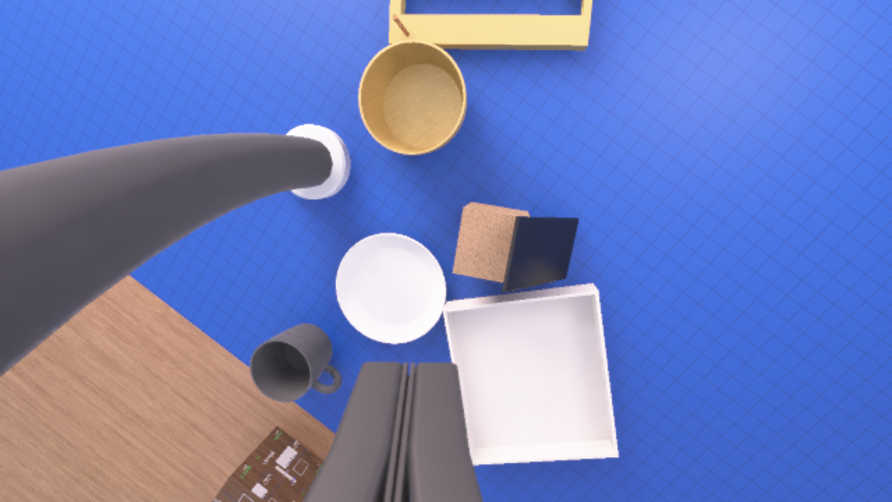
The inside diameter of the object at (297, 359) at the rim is 7.6 centimetres.
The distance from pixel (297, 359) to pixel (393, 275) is 18.3 centimetres.
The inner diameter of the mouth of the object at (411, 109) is 11.1 centimetres.
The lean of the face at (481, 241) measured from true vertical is 90 degrees.
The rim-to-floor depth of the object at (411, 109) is 5.5 centimetres.
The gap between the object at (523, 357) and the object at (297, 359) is 14.7 centimetres.
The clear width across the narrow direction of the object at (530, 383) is 17.3 centimetres.
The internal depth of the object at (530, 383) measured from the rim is 3.0 centimetres.
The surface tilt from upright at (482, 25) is 90 degrees.
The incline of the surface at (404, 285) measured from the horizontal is 0 degrees.
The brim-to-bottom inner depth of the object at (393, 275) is 1.4 centimetres.
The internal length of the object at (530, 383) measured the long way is 20.0 centimetres.
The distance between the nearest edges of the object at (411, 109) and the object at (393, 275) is 9.9 centimetres.
